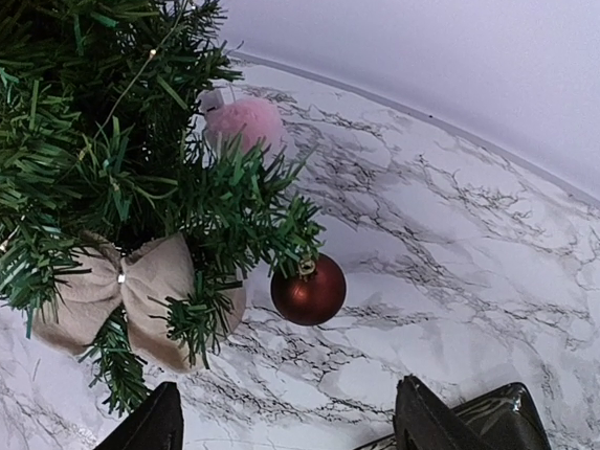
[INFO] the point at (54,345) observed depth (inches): 6.1
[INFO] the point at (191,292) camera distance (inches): 6.9
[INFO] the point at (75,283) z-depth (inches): 7.1
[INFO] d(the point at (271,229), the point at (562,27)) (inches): 16.6
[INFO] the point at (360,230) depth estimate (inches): 16.0
